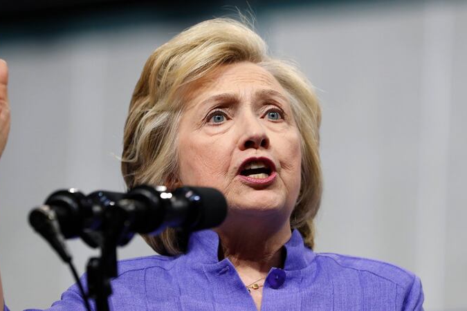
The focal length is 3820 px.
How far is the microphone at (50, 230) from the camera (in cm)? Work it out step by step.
Edge pixels: (30, 210), (71, 260)
Real size parallel to the image plane ~ 6.2 cm
Size in pixels = sqrt((71 - 30)**2 + (260 - 210)**2) = 65 px
Distance = focal length * real size / size in pixels = 3820 * 6.2 / 65 = 364.4 cm
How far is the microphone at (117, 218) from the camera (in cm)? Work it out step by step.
Edge pixels: (28, 221), (227, 211)
Real size parallel to the image plane ~ 19.3 cm
Size in pixels = sqrt((227 - 28)**2 + (221 - 211)**2) = 199 px
Distance = focal length * real size / size in pixels = 3820 * 19.3 / 199 = 370.5 cm
